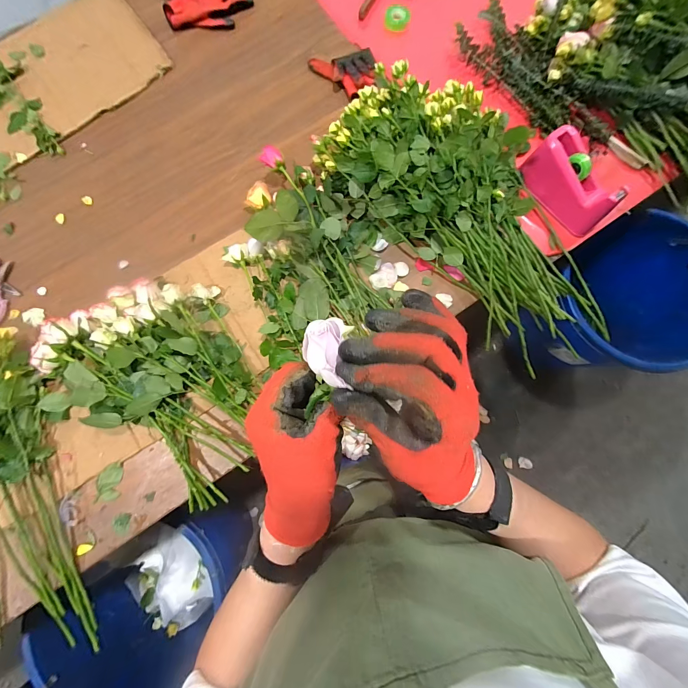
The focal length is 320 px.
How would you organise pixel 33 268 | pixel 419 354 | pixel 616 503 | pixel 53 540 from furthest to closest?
pixel 616 503 > pixel 33 268 > pixel 53 540 > pixel 419 354

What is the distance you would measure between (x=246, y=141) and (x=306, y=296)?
433 millimetres

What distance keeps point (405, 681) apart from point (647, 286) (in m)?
1.459

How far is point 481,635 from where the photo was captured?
0.204 meters

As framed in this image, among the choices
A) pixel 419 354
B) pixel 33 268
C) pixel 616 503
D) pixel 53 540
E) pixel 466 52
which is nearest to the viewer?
pixel 419 354

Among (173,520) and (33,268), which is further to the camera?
(173,520)

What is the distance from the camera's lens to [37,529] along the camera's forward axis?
60.3 cm

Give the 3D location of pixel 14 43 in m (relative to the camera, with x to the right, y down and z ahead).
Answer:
(-0.805, -0.732, 0.778)

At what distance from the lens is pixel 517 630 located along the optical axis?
203 mm

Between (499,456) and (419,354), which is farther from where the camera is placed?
(499,456)

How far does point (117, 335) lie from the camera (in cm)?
59.4

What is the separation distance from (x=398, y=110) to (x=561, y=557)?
0.780m

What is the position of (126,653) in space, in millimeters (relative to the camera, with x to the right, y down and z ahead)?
(-594, 844, 870)

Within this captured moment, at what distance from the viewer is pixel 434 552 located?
0.904 ft

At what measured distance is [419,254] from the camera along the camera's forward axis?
0.680m

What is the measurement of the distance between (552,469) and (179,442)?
1422mm

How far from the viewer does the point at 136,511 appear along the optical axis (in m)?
0.613

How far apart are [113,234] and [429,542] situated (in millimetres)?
848

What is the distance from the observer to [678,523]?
48.89 inches

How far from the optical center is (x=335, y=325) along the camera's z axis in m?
0.225

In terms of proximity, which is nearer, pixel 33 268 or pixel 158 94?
pixel 33 268

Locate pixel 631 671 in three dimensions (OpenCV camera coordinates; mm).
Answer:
(165, 188, 183)

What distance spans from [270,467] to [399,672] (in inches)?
5.89
